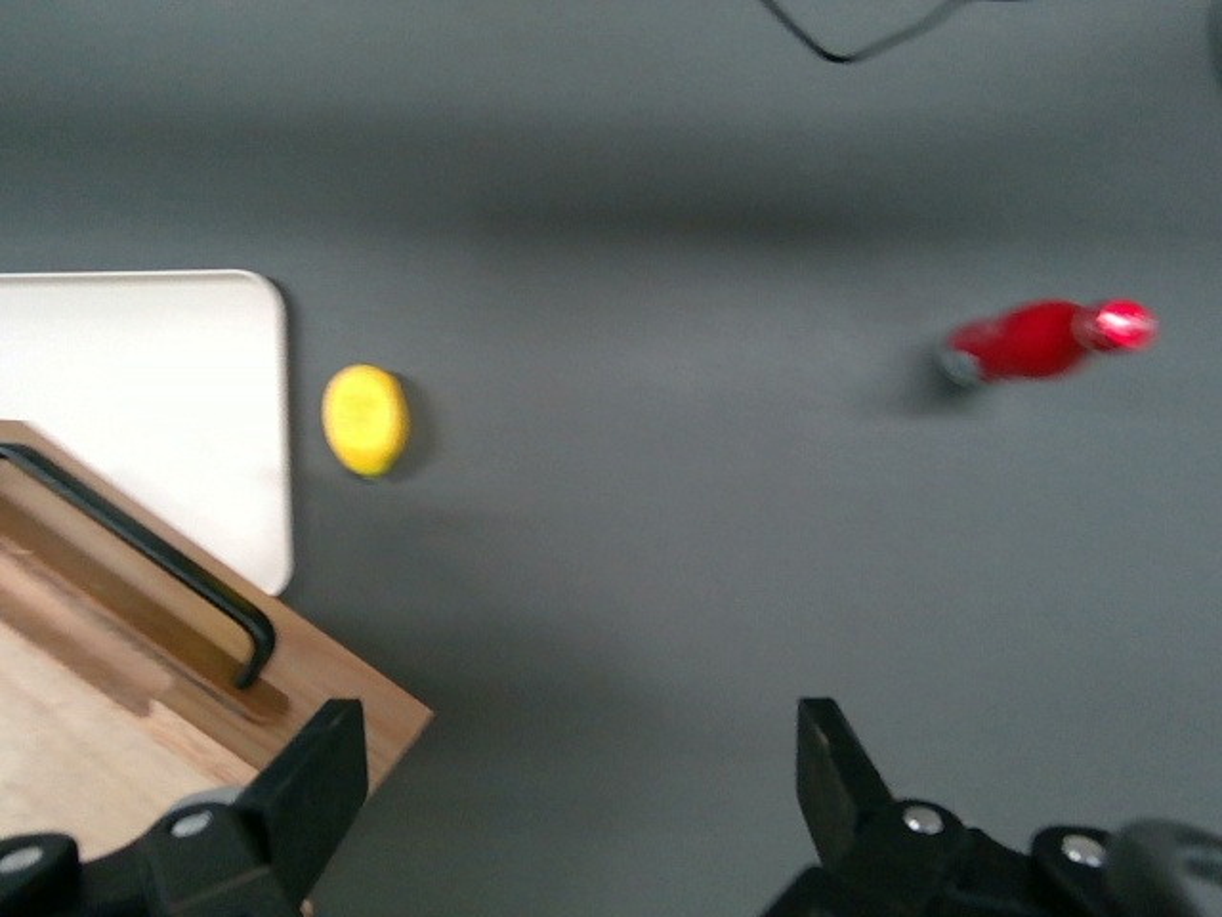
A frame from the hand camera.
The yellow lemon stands 4.2 centimetres high.
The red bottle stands 18.6 centimetres high.
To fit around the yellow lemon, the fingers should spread 6.3 centimetres.
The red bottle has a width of 4.8 centimetres.
